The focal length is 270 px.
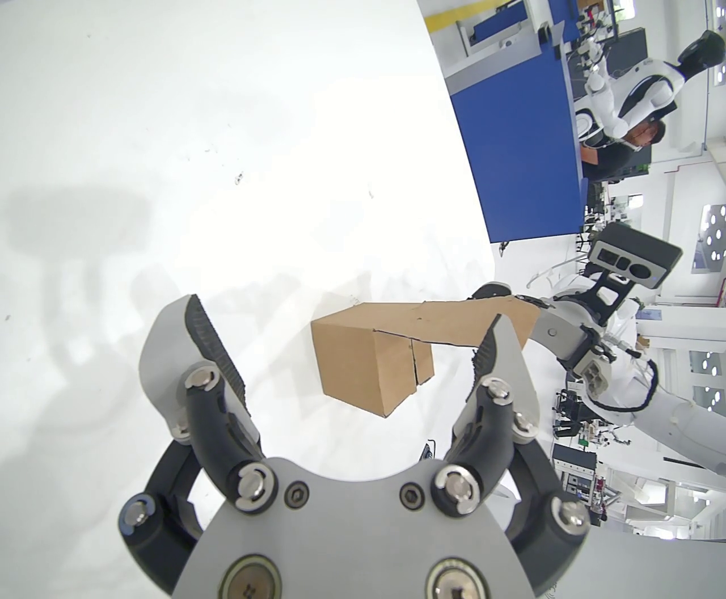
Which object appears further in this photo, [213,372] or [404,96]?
[404,96]

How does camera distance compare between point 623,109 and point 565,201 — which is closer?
point 565,201

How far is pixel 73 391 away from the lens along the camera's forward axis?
0.147m

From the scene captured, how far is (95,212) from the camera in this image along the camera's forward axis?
5.96 inches

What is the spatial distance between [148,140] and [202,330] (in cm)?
16.3

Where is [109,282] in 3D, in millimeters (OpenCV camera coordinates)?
(-149, -15, 158)

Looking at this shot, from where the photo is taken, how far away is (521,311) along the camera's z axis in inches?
7.52

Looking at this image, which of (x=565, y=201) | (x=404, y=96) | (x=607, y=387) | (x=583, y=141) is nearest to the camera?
(x=607, y=387)

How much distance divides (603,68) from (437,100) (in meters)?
1.851

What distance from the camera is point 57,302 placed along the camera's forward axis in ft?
0.463

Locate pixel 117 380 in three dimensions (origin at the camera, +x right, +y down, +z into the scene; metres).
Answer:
(-0.148, 0.046, 0.162)

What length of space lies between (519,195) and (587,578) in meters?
1.059

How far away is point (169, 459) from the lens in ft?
0.249

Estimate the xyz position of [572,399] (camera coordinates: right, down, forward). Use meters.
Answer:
(4.295, 1.825, 5.134)

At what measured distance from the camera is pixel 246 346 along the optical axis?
222 mm

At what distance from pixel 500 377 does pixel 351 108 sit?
0.321 m

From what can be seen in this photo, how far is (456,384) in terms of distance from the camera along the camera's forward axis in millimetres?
503

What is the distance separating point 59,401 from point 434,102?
0.550m

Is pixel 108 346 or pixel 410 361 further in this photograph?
pixel 410 361

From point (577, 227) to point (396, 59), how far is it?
0.968 metres

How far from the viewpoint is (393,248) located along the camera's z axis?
35.6 cm

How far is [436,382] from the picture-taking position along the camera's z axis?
448 millimetres

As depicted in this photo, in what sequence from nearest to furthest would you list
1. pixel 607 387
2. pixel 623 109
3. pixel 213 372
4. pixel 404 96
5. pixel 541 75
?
1. pixel 213 372
2. pixel 607 387
3. pixel 404 96
4. pixel 541 75
5. pixel 623 109
